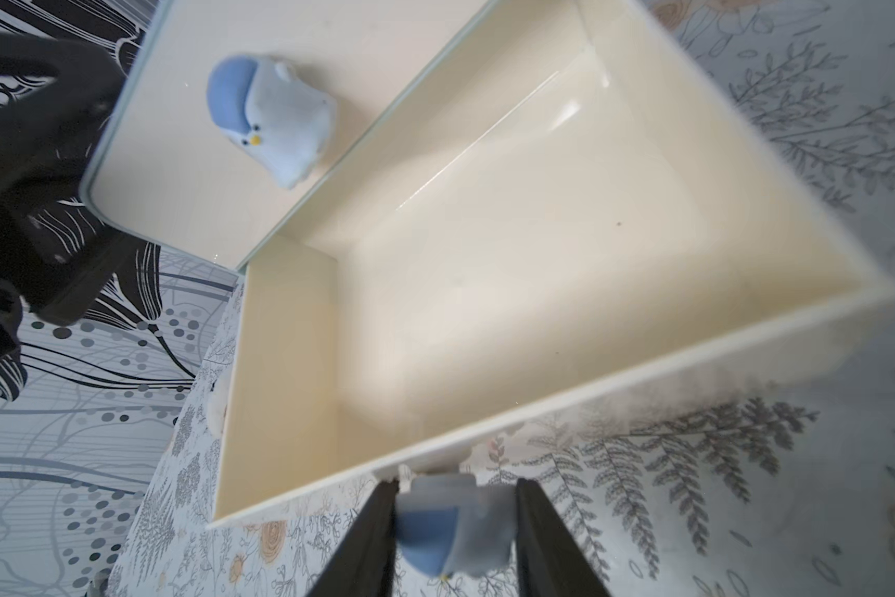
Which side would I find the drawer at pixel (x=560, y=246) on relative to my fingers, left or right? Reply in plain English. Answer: Pretty sure it's right.
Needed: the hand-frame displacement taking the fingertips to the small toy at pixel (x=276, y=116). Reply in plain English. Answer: 48 mm to the left, 87 mm up and 39 mm forward in the hand's frame.
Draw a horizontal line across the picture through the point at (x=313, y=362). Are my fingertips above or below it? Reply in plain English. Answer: The fingertips appear below the point at (x=313, y=362) in the picture.
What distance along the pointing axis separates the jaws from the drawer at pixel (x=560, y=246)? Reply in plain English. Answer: Close to 59 mm.
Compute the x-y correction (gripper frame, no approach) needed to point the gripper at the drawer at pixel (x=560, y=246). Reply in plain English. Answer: The in-plane displacement from the gripper axis to the drawer at pixel (x=560, y=246) amounts to 37 mm to the right and 47 mm up.
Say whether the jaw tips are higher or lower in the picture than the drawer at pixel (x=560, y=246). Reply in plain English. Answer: The jaw tips are lower in the picture.
